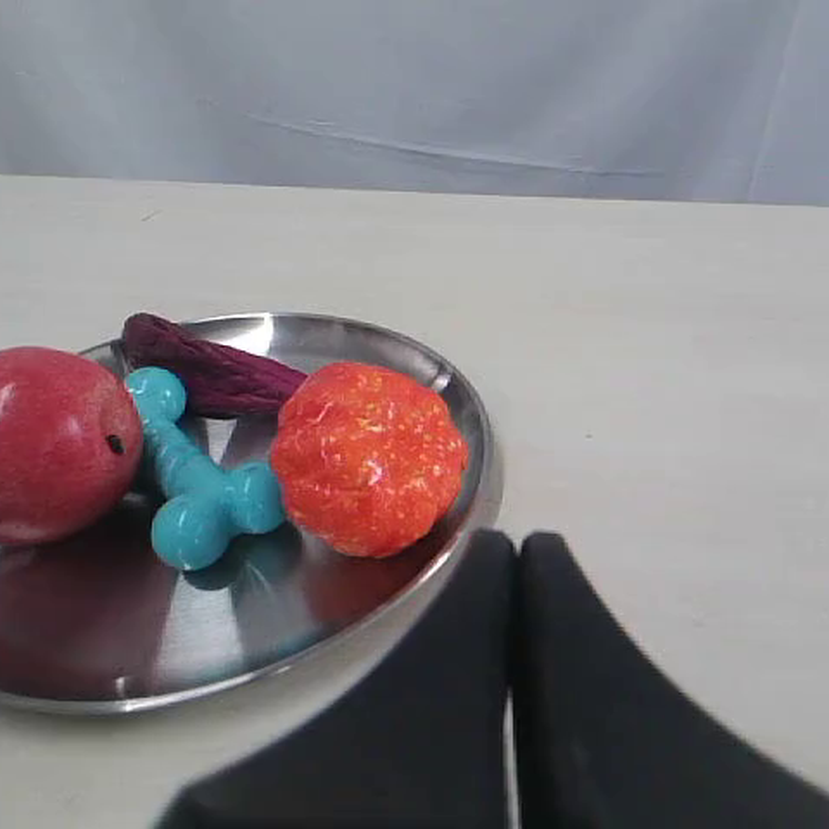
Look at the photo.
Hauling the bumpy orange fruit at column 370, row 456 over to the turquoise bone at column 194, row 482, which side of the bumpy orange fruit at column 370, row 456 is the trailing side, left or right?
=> right
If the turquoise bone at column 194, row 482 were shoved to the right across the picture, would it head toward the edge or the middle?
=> the middle
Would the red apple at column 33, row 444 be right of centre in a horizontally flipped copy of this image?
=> yes
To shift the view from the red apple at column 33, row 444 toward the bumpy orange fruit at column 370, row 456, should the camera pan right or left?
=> right
